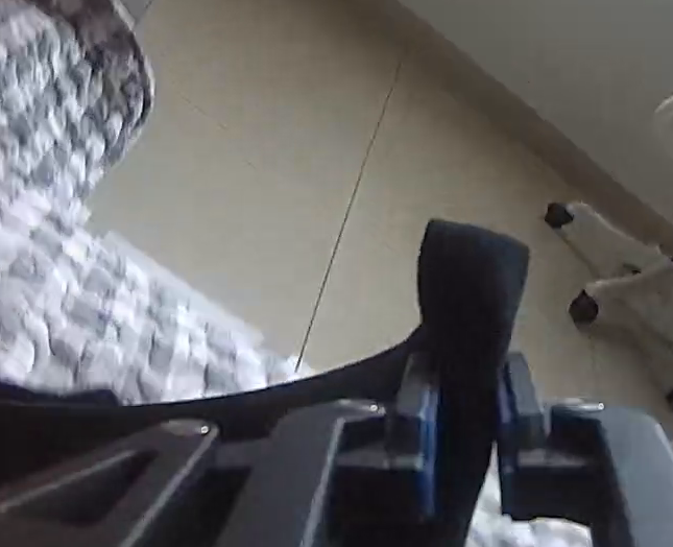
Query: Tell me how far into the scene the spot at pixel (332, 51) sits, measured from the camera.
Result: 179.7 cm.
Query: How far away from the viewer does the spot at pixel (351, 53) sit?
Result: 185.4 cm.
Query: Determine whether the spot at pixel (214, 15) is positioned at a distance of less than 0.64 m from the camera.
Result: No.
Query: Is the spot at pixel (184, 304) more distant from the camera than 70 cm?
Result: No.
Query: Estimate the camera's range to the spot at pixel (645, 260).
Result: 178.1 cm.
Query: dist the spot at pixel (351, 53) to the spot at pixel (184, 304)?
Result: 153.2 cm.
